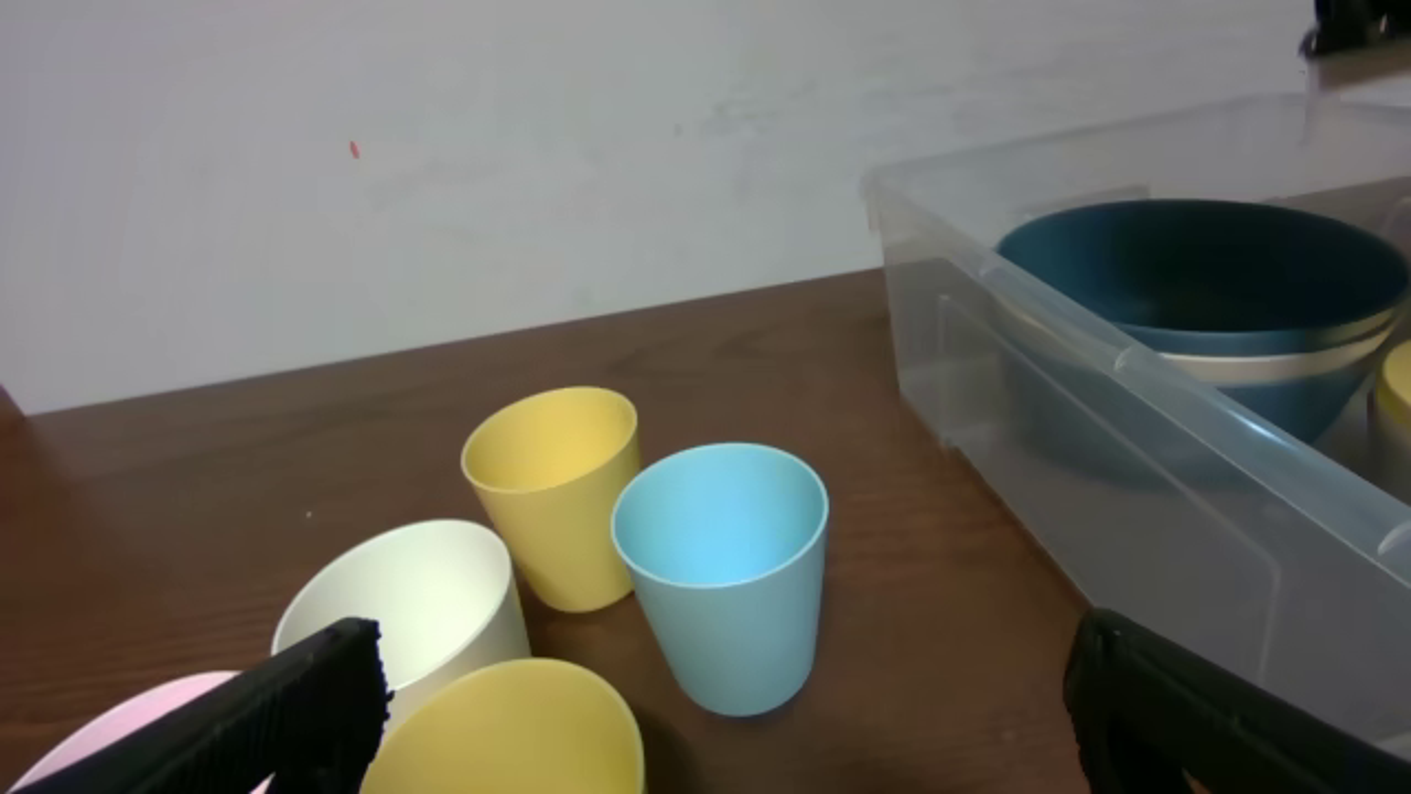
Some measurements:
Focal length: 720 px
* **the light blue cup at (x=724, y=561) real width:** 0.066 m
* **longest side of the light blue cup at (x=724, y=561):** 0.101 m
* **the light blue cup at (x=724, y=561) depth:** 0.303 m
